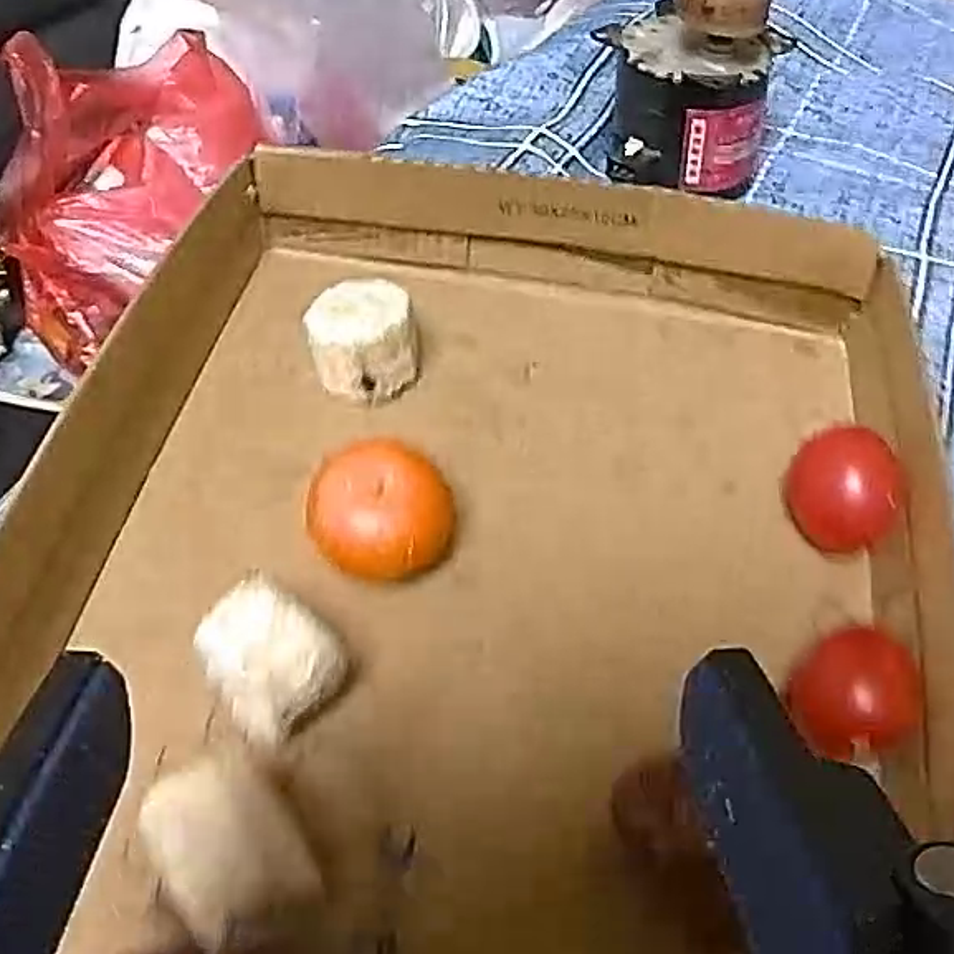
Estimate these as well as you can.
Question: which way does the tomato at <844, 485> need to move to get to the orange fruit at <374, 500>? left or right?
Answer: left

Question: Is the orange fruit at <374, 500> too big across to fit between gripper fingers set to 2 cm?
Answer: yep

